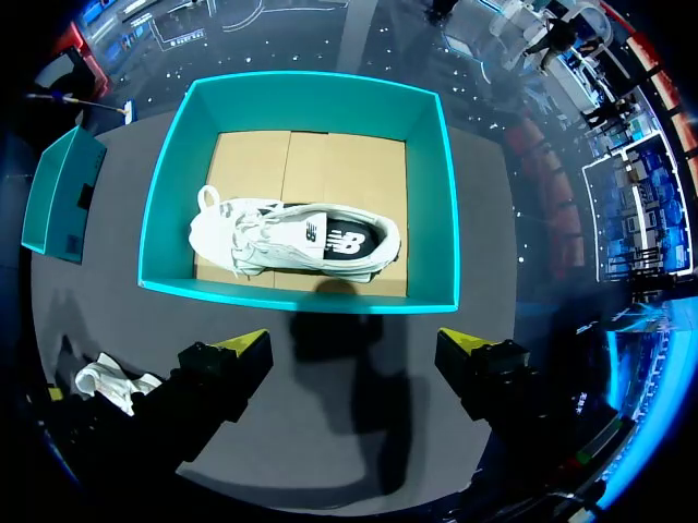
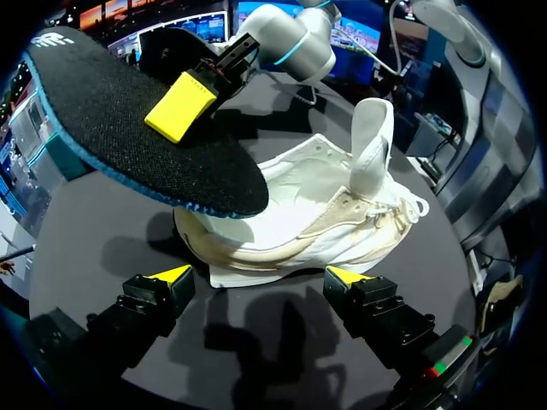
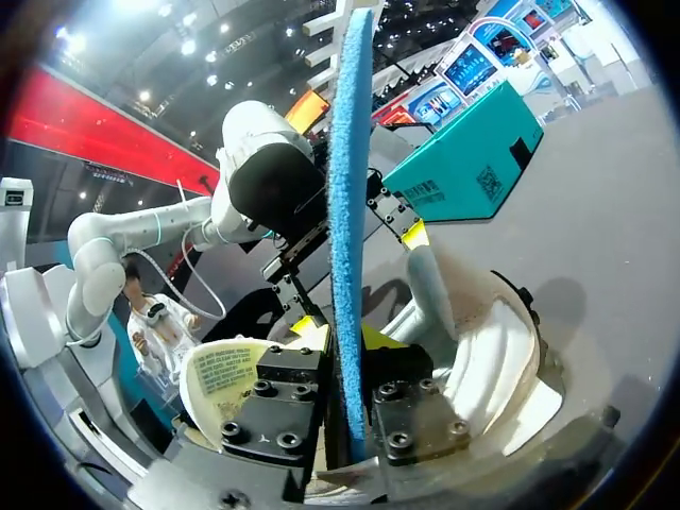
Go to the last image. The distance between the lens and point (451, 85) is 5.530 meters.
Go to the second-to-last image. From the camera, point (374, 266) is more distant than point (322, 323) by 0.037 meters.
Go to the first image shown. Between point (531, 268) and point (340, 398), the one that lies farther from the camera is point (531, 268).
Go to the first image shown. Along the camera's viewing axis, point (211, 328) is 0.312 meters out.
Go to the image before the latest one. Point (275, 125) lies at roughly 0.371 meters from the camera.
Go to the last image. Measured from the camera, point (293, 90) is 5.770 meters away.
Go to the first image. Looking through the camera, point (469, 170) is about 0.426 meters away.
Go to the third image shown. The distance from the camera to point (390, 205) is 0.165 meters.
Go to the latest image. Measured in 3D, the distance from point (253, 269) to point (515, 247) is 2.566 meters.
